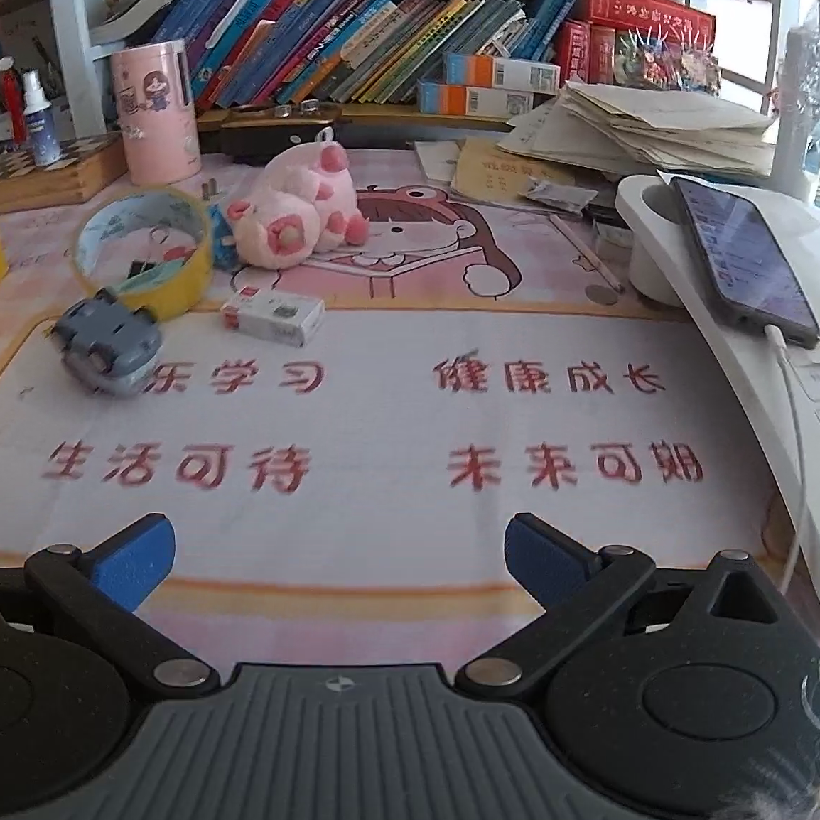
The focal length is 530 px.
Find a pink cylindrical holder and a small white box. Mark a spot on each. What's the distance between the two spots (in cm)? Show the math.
Pink cylindrical holder: pixel (158, 113), depth ≈ 48.7 cm
Small white box: pixel (273, 320), depth ≈ 30.3 cm
Offset across the image ≈ 29.8 cm
Depth offset = 48.7 - 30.3 = 18.4 cm
Straight-line distance = sqrt(offset across the image^2 + depth offset^2) = sqrt(29.8^2 + 18.4^2) = 35.0 cm
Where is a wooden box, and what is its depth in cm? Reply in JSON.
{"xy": [62, 170], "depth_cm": 50.4}
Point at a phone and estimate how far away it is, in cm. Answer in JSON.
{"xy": [740, 259], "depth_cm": 23.9}
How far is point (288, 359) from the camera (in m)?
0.300
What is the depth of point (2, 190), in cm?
52.2
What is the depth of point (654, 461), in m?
0.230
